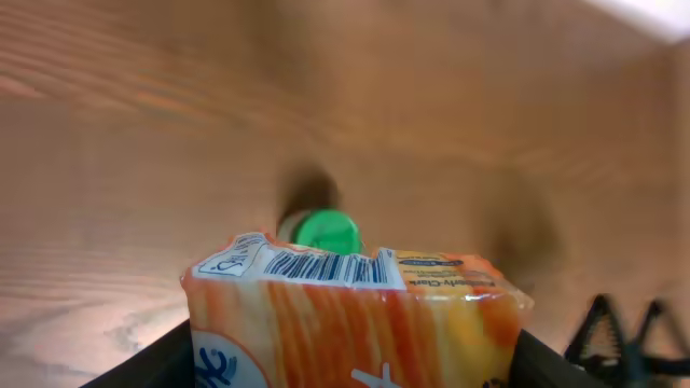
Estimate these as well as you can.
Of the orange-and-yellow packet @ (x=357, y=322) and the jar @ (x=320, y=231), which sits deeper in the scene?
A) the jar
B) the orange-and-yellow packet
A
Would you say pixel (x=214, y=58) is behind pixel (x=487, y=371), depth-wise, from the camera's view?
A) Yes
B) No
A
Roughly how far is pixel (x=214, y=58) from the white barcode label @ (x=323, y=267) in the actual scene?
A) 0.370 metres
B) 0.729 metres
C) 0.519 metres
A
